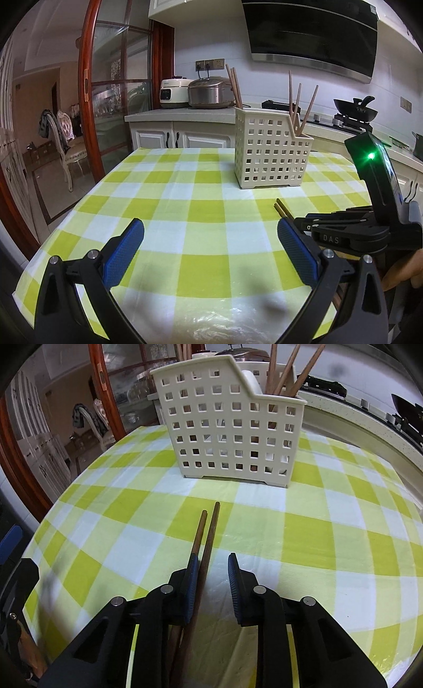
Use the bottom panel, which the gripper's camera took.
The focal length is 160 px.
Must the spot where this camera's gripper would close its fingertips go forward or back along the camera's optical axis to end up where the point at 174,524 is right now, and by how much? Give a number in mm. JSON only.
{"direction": "forward", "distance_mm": 37}

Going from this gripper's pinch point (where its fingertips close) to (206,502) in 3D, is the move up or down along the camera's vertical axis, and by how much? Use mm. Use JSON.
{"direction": "up", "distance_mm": 55}

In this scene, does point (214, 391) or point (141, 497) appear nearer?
point (214, 391)

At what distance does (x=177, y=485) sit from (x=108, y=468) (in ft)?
0.682

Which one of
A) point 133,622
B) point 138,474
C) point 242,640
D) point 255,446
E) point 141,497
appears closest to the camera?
point 133,622

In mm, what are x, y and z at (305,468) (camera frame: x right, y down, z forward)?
(138, -75, 207)

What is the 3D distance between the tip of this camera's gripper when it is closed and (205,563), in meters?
0.009

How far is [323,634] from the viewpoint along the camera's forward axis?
0.046 metres

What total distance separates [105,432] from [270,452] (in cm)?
243.7

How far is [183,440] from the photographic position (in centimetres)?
17.3

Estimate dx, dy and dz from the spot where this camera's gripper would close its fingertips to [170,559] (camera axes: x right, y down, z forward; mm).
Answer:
(-39, 0, 12)

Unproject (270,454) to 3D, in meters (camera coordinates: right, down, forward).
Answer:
(0.062, -0.068, 0.156)

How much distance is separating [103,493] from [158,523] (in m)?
0.146

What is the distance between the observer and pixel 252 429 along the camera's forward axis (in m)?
0.138

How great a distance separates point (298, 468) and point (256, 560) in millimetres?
161

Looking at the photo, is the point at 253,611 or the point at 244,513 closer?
the point at 253,611

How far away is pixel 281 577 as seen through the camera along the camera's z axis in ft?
0.389

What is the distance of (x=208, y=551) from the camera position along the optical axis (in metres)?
0.142

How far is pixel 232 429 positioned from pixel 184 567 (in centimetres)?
13.8

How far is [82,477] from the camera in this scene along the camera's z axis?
298 mm

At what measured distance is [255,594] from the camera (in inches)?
2.92

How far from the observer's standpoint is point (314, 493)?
173mm

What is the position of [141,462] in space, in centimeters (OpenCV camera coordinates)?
(-13.2, -10.3, 27.0)

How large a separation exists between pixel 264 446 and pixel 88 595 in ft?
0.792

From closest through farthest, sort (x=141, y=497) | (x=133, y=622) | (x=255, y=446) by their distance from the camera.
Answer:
(x=133, y=622) < (x=255, y=446) < (x=141, y=497)

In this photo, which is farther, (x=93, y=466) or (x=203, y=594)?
(x=93, y=466)

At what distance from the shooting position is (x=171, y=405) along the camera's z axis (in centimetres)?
13.5
